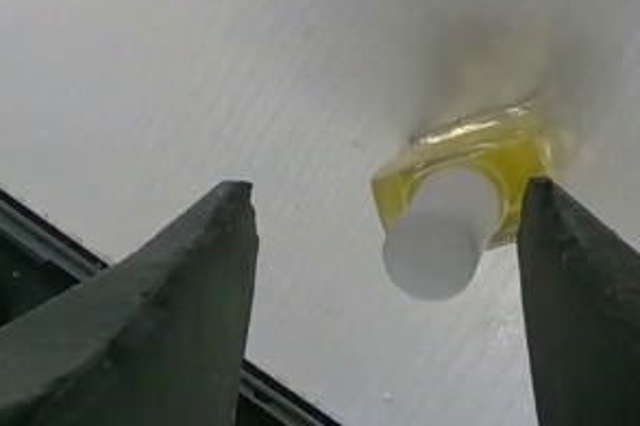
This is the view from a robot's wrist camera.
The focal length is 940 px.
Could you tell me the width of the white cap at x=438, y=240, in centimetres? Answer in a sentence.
The white cap at x=438, y=240 has a width of 1.4 centimetres.
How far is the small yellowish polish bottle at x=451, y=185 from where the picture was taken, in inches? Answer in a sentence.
The estimated depth of the small yellowish polish bottle at x=451, y=185 from the camera is 6.5 inches.
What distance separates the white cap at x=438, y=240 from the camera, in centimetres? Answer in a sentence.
The distance from the camera to the white cap at x=438, y=240 is 15.0 centimetres.
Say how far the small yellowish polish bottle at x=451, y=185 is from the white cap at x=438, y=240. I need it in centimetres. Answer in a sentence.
In the real scene, the small yellowish polish bottle at x=451, y=185 and the white cap at x=438, y=240 are separated by 1.8 centimetres, point to point.
